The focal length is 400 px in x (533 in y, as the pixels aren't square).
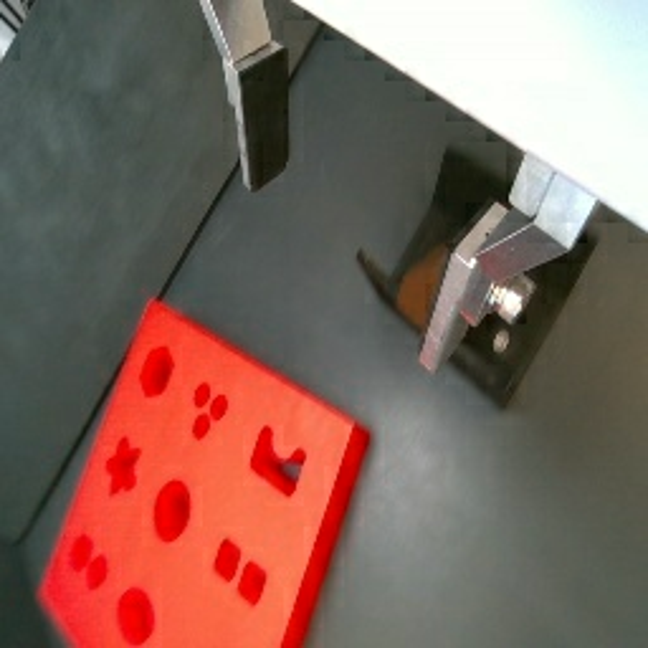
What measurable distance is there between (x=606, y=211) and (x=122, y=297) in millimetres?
456

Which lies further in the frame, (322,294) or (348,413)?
(322,294)

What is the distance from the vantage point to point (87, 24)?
14.85 inches

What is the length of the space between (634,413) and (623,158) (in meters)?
0.272

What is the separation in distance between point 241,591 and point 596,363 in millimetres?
286

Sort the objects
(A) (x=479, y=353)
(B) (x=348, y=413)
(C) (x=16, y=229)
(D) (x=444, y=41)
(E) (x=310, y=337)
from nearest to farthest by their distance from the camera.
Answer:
(D) (x=444, y=41) < (A) (x=479, y=353) < (B) (x=348, y=413) < (E) (x=310, y=337) < (C) (x=16, y=229)

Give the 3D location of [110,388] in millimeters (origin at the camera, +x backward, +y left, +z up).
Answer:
(-453, 237, -54)

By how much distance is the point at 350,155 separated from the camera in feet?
1.294

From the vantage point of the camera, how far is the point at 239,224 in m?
0.430

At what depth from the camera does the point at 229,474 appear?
0.315 meters

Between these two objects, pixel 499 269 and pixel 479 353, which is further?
pixel 479 353

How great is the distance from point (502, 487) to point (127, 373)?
33.4cm

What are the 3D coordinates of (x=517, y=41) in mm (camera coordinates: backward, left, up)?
(-66, -34, 36)

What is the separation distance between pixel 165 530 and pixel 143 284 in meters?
0.204

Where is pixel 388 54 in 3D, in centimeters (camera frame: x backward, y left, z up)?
(-8.5, -1.6, 4.4)

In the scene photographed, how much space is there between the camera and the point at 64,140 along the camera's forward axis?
1.281 feet

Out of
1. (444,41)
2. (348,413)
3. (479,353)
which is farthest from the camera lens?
(348,413)

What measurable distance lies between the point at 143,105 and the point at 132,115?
13 mm

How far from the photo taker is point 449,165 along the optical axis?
1.047ft

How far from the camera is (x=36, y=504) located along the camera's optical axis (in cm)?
45.1

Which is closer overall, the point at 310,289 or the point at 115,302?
the point at 310,289

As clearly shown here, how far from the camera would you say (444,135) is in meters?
0.360

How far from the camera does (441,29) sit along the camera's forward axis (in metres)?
0.075
